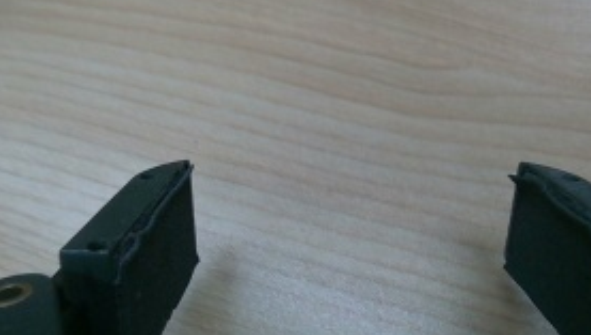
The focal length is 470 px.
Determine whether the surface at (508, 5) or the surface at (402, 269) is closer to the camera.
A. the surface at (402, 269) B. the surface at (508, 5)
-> A
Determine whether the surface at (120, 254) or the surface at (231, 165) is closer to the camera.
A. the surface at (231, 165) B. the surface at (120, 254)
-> B
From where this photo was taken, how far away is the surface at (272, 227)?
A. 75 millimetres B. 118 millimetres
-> B
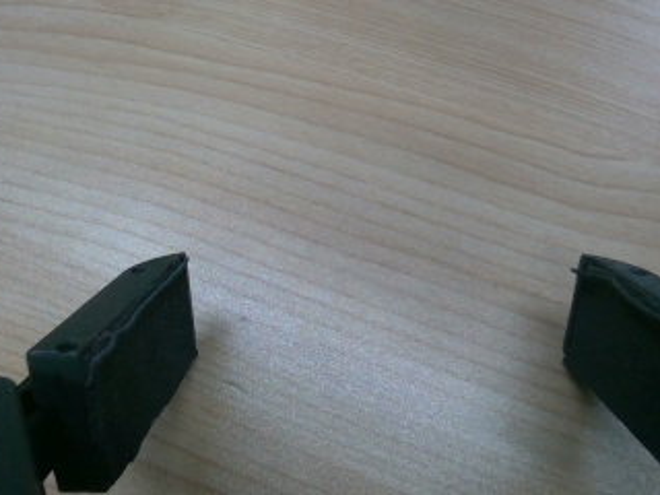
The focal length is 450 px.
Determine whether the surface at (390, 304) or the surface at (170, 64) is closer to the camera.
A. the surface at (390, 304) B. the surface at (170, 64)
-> A
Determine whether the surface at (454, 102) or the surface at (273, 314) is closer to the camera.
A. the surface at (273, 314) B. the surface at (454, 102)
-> A
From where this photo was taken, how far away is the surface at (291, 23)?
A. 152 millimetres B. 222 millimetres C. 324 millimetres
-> A
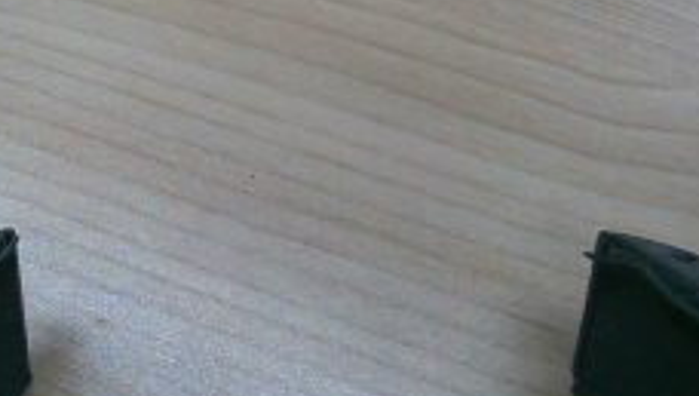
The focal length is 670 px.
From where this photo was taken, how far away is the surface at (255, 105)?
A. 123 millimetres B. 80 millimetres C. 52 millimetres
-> A
